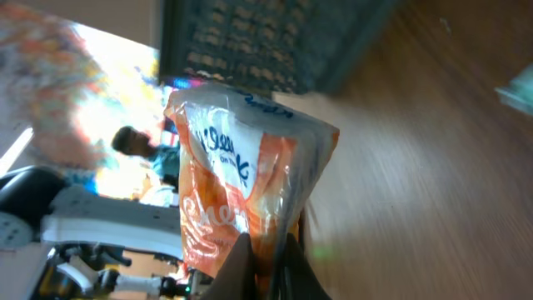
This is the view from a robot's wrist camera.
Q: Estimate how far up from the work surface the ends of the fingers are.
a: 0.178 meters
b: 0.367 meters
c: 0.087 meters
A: a: 0.178 meters
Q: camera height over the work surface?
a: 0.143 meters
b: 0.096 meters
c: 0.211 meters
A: c: 0.211 meters
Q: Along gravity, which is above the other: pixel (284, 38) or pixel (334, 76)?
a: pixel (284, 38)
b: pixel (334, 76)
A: a: pixel (284, 38)
